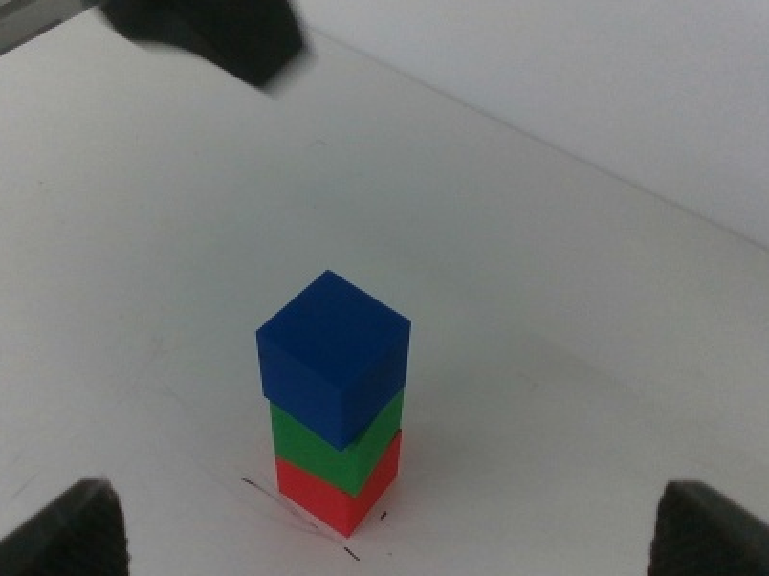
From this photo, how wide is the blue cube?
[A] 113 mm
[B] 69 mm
B
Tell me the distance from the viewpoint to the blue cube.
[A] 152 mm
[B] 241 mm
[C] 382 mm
C
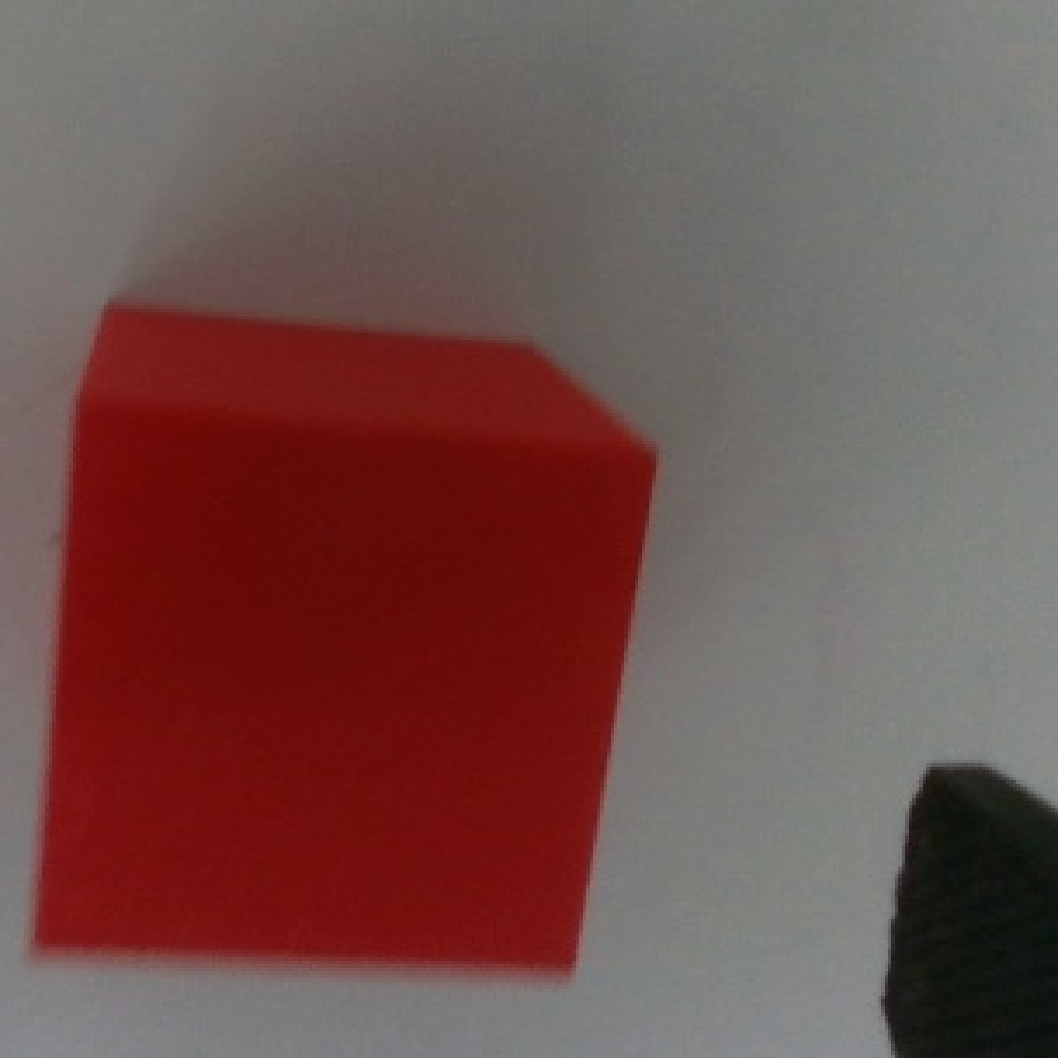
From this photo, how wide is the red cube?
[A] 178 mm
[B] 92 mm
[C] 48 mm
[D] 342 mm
C
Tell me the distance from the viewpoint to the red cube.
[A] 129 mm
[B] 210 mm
A
